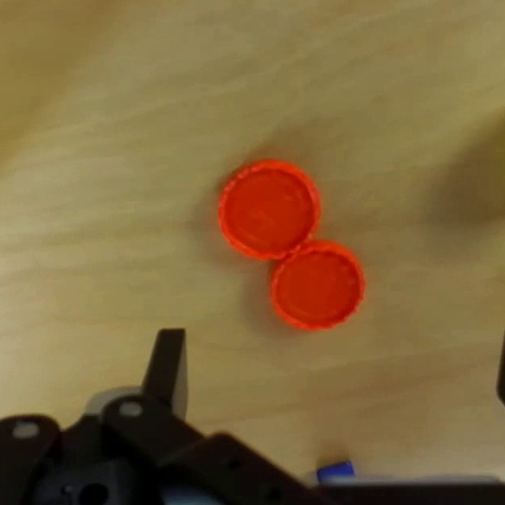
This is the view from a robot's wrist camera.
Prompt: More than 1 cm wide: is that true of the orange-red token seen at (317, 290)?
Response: Yes

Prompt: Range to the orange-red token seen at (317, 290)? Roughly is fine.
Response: Approx. 20 cm

